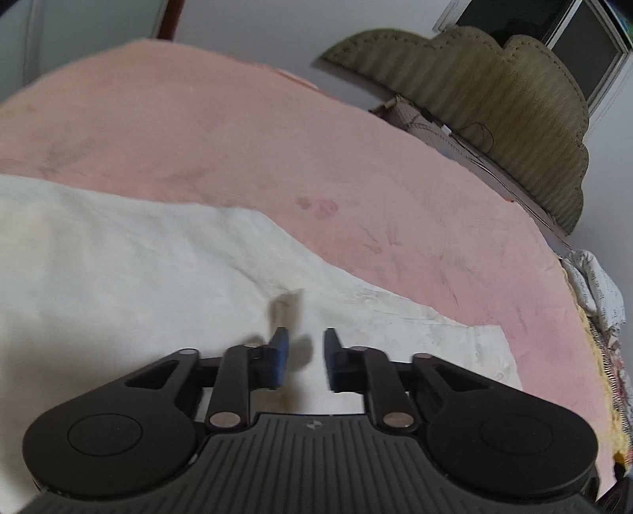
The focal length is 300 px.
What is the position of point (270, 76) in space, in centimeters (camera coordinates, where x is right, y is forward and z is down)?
(-8.0, 47.7, -35.8)

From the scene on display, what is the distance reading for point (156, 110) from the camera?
276 millimetres

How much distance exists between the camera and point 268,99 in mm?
417

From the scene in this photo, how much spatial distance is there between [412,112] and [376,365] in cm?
131.7

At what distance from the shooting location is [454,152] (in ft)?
3.484

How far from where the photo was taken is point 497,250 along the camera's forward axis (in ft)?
1.568

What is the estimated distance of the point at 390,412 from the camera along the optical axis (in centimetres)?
6.4

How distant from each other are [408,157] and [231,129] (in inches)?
14.62

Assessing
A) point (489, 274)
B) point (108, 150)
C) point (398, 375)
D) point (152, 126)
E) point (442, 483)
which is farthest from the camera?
point (489, 274)

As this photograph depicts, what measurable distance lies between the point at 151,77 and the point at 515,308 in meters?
0.650

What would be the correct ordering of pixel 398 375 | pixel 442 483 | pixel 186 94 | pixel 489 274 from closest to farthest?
pixel 442 483 → pixel 398 375 → pixel 186 94 → pixel 489 274

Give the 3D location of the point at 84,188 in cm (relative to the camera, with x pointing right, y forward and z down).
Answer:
(-18.5, 18.1, -6.2)

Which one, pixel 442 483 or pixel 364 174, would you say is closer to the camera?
pixel 442 483

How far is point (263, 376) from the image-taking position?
96 millimetres

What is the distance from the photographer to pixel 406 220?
1.296 ft

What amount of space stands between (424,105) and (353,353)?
1493 mm

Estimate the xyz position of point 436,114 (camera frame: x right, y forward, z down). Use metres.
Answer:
(0.623, 1.254, -0.759)

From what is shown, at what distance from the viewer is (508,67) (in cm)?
98.0

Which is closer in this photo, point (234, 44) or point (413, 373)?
point (413, 373)

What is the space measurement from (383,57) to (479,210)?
0.978 m

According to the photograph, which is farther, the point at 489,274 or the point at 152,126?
the point at 489,274

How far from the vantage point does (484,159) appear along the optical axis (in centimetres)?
138.5

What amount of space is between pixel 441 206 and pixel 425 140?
66.6 cm
